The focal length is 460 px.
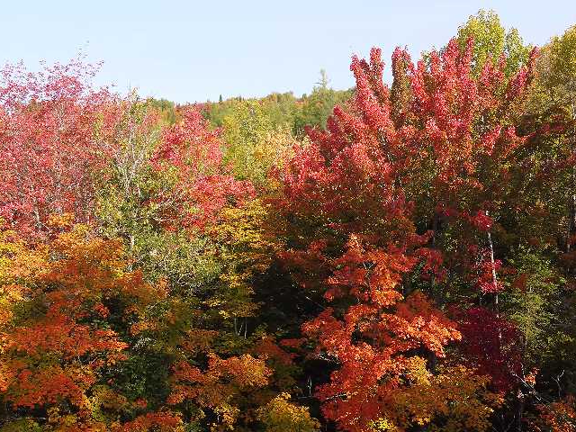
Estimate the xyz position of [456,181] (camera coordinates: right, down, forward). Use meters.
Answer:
(7.42, -1.52, 20.33)

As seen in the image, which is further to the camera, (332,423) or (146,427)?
(332,423)

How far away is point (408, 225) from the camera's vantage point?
19.2m

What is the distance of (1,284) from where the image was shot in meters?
20.6

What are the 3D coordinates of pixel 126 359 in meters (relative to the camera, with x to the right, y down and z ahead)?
(-7.06, 6.28, 20.16)

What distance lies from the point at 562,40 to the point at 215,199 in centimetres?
2225

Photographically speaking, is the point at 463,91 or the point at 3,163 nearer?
the point at 463,91

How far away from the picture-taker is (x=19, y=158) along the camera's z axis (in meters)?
26.8

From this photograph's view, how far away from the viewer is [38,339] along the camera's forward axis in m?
17.5

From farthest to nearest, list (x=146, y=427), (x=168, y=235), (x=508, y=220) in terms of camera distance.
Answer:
(x=508, y=220) > (x=168, y=235) > (x=146, y=427)

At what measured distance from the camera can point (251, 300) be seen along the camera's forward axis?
2610 centimetres

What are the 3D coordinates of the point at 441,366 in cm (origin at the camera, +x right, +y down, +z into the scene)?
(664, 652, 2001)

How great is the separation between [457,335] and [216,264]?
12.4 metres

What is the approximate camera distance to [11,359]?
18.0 meters

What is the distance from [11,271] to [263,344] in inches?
477

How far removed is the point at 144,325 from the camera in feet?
66.6

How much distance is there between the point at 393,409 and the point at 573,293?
48.9ft

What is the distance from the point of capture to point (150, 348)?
20.9m

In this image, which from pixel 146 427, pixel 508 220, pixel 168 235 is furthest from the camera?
pixel 508 220

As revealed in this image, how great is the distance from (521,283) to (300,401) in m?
13.4

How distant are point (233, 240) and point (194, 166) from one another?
6.34 meters

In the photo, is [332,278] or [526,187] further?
[526,187]

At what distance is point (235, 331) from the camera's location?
25504 mm
